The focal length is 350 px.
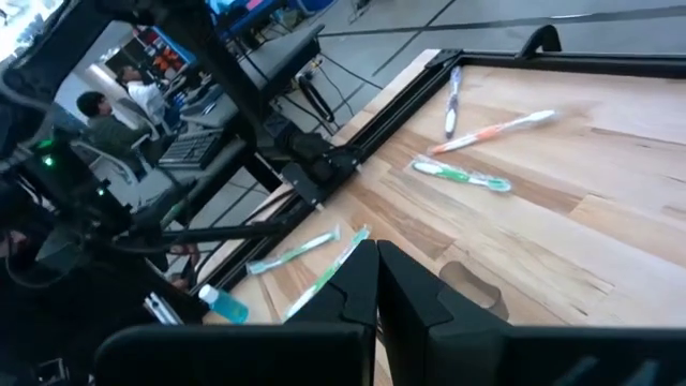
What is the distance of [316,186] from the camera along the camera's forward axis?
68.1 centimetres

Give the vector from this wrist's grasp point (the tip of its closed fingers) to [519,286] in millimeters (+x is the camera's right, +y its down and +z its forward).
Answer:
(174, 79, 255)

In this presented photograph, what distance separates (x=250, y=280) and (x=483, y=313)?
63.3cm

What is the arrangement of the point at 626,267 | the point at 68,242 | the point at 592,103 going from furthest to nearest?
the point at 592,103 → the point at 68,242 → the point at 626,267

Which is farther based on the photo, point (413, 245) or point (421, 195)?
point (421, 195)

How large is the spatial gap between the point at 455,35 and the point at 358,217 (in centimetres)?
267.6

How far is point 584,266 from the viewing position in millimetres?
341

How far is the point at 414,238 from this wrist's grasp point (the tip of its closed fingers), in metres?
0.394

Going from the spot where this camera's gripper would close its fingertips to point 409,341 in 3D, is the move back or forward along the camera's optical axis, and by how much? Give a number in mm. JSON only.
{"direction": "back", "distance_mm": 39}

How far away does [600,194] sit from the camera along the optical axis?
0.377 meters

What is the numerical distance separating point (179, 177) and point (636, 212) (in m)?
1.120

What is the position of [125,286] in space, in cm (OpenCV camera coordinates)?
(-36.3, 15.4, 57.7)

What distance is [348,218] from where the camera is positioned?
60.1 centimetres

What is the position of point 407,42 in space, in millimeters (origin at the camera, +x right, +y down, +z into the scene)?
(595, -1409, 3217)

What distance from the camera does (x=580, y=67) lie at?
1.675ft

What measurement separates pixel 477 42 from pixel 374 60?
110.0 cm

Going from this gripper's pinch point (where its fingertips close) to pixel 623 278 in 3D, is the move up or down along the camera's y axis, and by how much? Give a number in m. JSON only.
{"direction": "down", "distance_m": 0.058}

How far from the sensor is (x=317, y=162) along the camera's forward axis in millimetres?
659

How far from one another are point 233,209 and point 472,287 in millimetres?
2321

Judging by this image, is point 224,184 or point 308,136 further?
point 224,184

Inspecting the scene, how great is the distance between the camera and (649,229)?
33.0 centimetres

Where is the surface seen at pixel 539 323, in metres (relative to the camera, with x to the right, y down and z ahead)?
(0.188, 0.123, 0.331)

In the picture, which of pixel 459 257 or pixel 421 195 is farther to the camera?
pixel 421 195

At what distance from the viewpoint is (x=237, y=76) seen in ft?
1.804

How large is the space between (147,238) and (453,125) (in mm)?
504

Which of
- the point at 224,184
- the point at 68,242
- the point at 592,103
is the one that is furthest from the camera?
the point at 224,184

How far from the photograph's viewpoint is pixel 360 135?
728 millimetres
